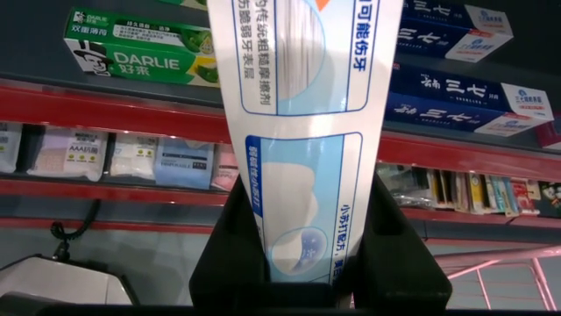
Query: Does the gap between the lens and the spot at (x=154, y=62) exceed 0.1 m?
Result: yes
